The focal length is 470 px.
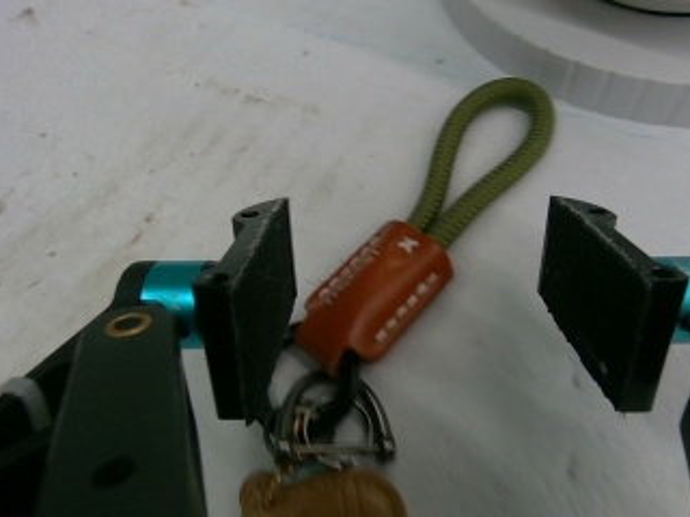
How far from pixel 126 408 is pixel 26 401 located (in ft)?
0.066

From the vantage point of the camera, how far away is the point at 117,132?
170mm

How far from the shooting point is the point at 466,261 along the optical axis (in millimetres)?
122

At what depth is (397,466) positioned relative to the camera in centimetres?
10.1

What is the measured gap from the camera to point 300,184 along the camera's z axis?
14.4cm

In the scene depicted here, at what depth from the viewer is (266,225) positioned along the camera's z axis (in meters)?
0.089

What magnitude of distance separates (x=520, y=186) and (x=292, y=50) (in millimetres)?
102

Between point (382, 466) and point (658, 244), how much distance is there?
0.290 feet

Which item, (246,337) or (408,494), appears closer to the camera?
(246,337)

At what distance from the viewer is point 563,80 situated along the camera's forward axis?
139 millimetres

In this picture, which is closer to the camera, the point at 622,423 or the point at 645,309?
the point at 645,309

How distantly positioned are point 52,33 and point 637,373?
0.249 metres

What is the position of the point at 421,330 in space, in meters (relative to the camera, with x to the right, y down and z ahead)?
(0.019, 0.018, 0.115)

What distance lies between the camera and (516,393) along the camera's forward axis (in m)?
0.104

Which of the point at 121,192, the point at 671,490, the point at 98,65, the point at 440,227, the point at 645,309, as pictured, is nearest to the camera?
the point at 645,309

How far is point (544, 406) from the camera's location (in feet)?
0.332

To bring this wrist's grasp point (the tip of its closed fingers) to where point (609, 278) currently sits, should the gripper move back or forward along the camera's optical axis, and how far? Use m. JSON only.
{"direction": "back", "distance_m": 0.038}

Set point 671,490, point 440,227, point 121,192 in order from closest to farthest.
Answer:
1. point 671,490
2. point 440,227
3. point 121,192

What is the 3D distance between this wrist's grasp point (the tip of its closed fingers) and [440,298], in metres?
0.011

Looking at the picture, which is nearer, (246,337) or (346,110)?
(246,337)

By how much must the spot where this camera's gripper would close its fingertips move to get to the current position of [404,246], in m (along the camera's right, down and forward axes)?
(-0.003, -0.009, 0.002)

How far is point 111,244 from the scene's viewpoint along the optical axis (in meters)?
0.146

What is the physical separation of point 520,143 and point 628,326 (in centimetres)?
8.3

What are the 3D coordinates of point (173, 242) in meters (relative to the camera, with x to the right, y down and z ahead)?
(-0.050, -0.005, 0.142)

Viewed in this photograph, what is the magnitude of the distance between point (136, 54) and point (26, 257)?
9.2 cm

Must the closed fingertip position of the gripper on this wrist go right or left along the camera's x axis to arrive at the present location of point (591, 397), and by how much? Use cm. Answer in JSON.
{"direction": "right", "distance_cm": 3.7}

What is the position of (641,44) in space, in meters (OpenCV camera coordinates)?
(0.088, -0.064, 0.132)
